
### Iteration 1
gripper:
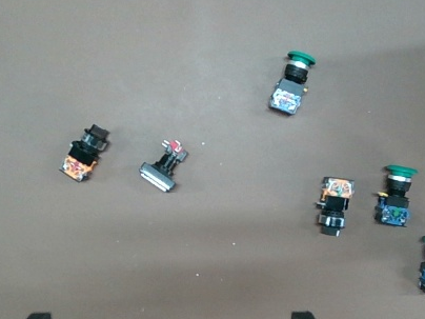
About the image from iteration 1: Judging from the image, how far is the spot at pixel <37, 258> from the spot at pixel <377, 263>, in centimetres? 47.8 cm

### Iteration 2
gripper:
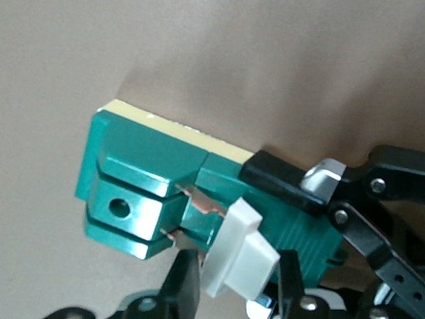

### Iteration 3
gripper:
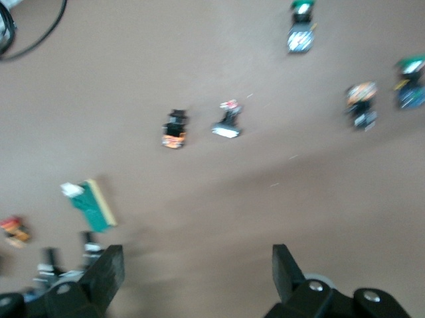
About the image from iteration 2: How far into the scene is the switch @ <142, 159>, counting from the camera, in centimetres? 16.2 cm
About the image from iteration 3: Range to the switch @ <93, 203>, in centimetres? 57.8 cm
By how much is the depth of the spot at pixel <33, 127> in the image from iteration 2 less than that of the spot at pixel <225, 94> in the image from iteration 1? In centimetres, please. 35.0 cm
